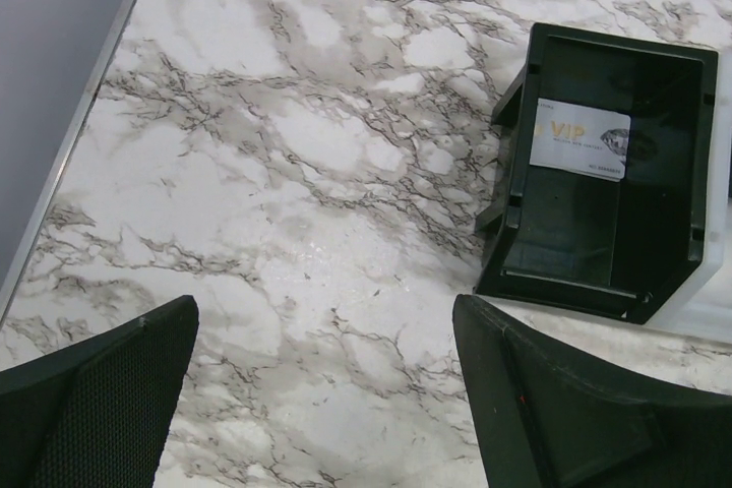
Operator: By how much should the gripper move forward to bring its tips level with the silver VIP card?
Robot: The silver VIP card is 20.6 centimeters ahead.
